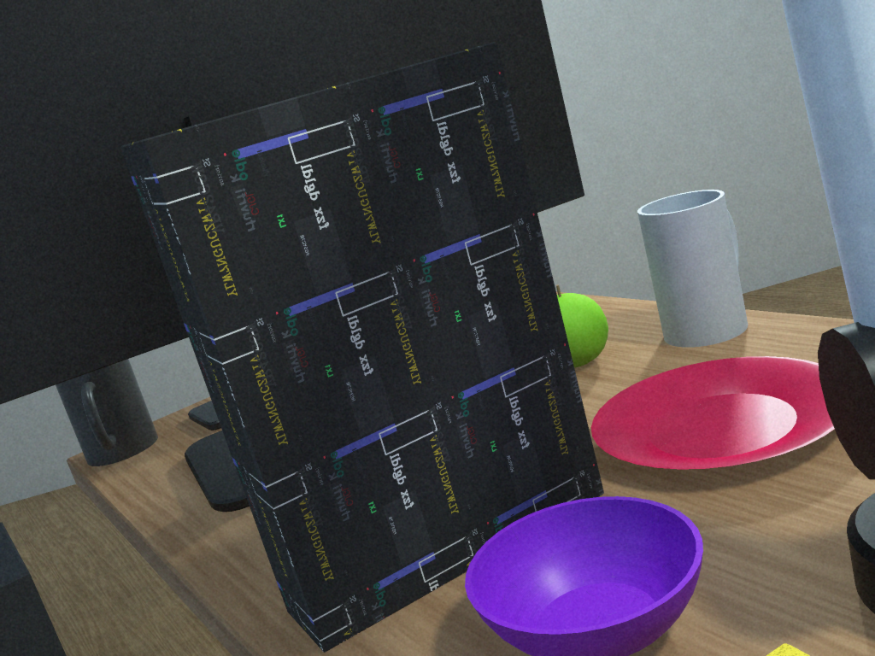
(1) is the camera less than 810 mm away from the box at (372, 328)
Solution: yes
(2) Which is farther out, the mug at (108, 414) or the spot at (385, 443)?
Solution: The mug at (108, 414).
(3) camera-to-spot at (67, 138) minus camera-to-bowl at (587, 576)?
Solution: Approximately 198 mm.
(4) is the spot at (369, 132) behind the spot at (57, 106) depth-wise
Solution: no
(5) Give me the depth of the spot at (668, 41).
Solution: Depth: 2982 mm.
(6) Report the depth value at the spot at (390, 309).
Solution: The camera is 475 mm from the spot at (390, 309).
(7) i need the depth for the spot at (602, 460)
Solution: Its depth is about 603 mm.
